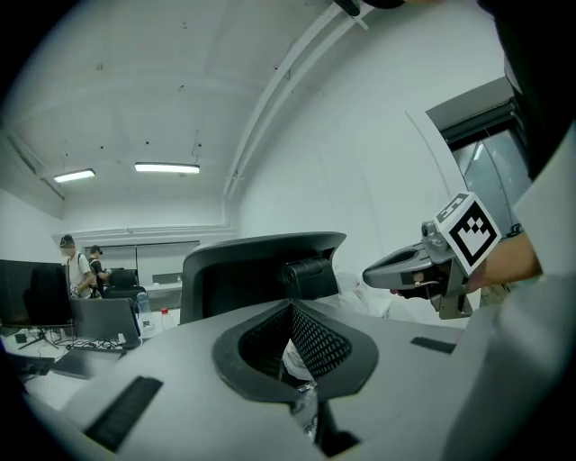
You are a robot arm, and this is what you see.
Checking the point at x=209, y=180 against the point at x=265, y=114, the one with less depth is the point at x=265, y=114.
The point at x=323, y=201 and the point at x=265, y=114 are 1.40 m apart.
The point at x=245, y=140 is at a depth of 1.69 m.
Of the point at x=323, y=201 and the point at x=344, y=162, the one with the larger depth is the point at x=323, y=201.
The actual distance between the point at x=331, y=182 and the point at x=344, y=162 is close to 0.19 m.
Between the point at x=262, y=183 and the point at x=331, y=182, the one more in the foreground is the point at x=331, y=182.
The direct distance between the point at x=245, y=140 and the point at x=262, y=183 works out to 0.76 m.
